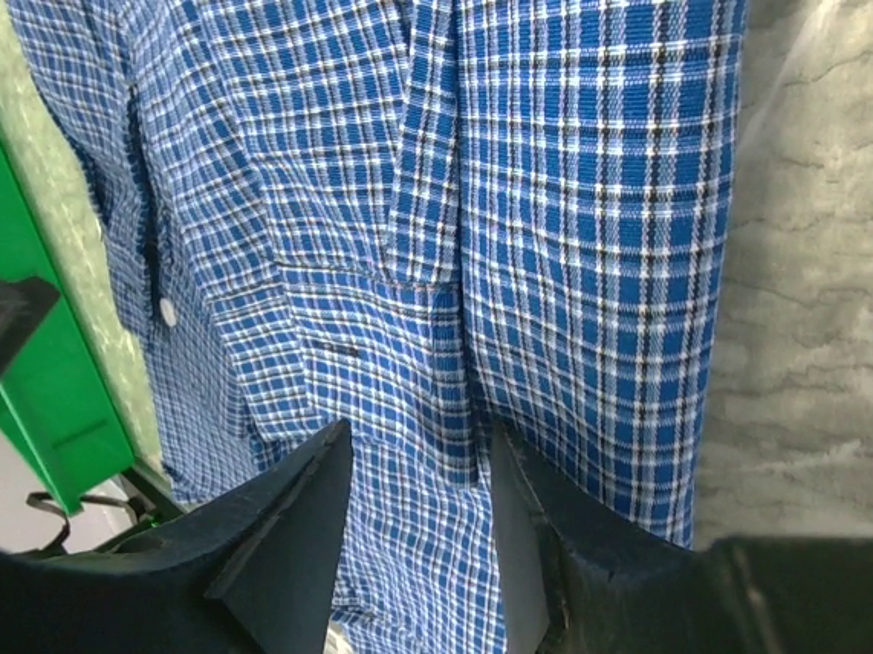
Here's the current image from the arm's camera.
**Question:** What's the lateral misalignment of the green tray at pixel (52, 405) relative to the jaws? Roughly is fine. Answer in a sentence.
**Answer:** The lateral offset of the green tray from the gripper fingertips is 11 inches left.

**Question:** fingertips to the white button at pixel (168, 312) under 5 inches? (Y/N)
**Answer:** N

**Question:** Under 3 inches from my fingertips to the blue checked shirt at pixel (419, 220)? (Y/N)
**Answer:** Y

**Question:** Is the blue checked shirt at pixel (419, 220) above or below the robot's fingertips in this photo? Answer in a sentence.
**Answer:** The blue checked shirt at pixel (419, 220) appears above the robot's fingertips in the photo.

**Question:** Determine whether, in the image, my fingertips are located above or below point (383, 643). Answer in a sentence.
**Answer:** The fingertips appear above point (383, 643) in the image.

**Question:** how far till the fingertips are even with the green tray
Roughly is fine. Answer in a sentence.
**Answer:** The gripper's remaining advance to be level with the green tray is 7 inches.

